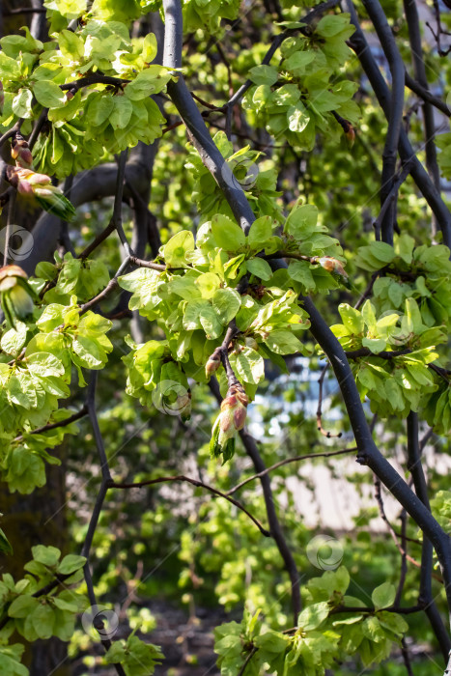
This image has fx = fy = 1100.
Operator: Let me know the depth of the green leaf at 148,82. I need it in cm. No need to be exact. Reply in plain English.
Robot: The distance from the camera to the green leaf at 148,82 is 41 centimetres.
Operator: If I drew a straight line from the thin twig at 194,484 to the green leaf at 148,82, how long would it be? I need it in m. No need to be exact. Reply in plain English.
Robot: The green leaf at 148,82 lies at a distance from the thin twig at 194,484 of about 0.19 metres.
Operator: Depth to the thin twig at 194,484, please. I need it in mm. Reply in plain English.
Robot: The range from the camera to the thin twig at 194,484 is 515 millimetres.
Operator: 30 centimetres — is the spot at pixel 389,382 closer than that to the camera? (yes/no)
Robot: No.
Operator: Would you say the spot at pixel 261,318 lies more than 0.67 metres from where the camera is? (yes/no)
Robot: No.
